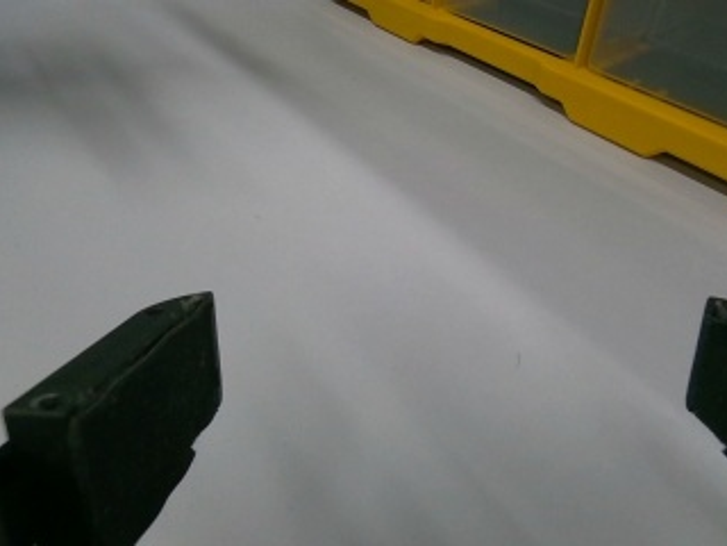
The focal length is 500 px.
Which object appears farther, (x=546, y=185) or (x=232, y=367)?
(x=546, y=185)

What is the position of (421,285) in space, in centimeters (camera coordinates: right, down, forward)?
(2.3, 0.5, 18.9)

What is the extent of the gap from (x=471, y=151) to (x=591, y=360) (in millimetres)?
134

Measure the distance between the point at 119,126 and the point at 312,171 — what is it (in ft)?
0.40

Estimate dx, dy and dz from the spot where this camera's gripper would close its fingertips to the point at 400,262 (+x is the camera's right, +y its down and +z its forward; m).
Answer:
(-0.003, -0.011, 0.087)

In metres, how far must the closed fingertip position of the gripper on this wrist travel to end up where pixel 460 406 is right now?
0.06

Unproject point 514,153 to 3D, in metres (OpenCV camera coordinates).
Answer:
(0.079, -0.062, 0.252)

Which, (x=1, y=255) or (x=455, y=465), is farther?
(x=1, y=255)

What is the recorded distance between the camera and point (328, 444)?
5.77 inches

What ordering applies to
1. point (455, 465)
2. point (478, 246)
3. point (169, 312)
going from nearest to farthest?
point (169, 312)
point (455, 465)
point (478, 246)

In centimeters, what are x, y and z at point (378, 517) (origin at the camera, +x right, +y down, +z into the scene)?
(0.4, 6.5, 13.1)

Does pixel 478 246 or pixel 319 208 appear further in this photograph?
pixel 319 208

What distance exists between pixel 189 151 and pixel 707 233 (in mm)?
252

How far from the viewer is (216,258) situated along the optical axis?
20.6 centimetres

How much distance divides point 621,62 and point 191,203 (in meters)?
0.23

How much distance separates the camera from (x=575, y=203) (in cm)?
22.1

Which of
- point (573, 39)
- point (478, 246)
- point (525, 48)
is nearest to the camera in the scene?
point (478, 246)

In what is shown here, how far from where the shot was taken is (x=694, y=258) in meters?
0.19

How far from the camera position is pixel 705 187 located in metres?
0.22

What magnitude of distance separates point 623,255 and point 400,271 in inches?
3.63

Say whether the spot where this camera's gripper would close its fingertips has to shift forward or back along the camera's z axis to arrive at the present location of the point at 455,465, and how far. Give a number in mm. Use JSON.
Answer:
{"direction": "forward", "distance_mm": 28}

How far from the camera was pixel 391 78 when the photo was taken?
31.8 centimetres

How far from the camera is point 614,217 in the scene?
0.697 ft

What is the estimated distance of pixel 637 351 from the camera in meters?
0.16

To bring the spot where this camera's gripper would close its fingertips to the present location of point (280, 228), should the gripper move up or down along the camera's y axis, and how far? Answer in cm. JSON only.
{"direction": "up", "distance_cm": 2.6}

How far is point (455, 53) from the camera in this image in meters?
0.34

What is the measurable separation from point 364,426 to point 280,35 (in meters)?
0.33
